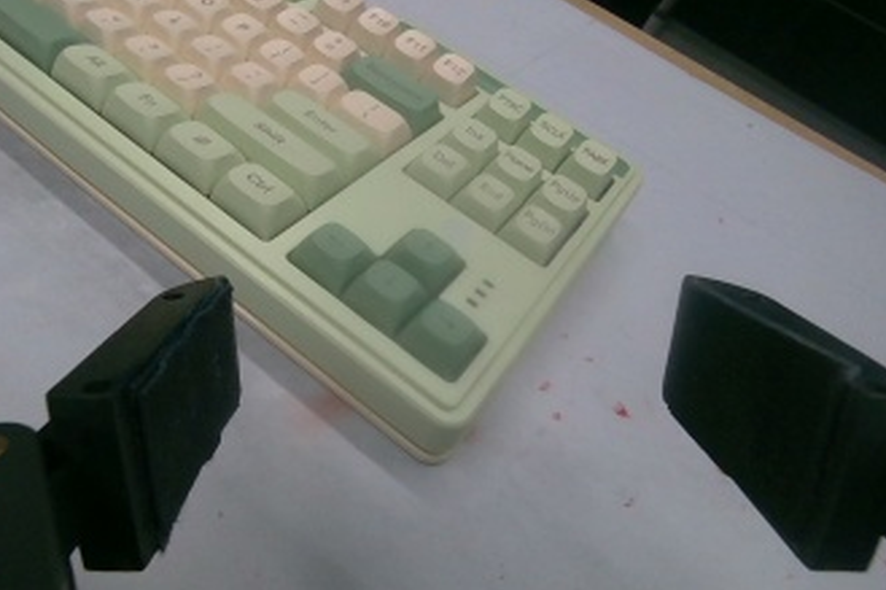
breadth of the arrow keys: 17 mm
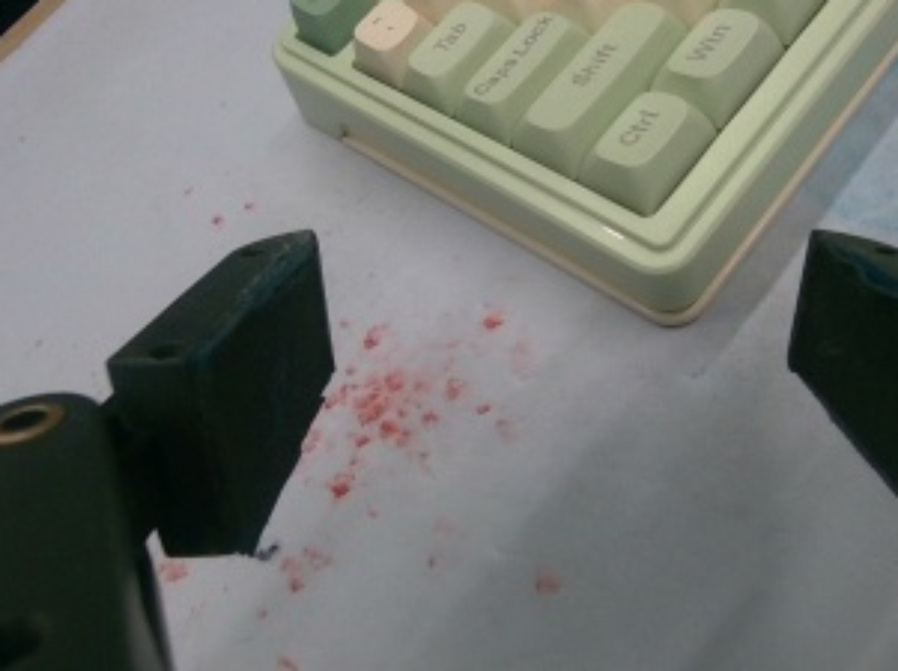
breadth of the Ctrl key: 22 mm
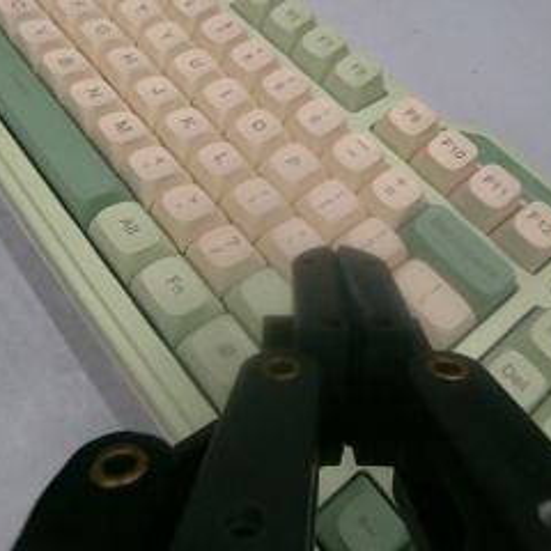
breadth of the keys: 17 mm
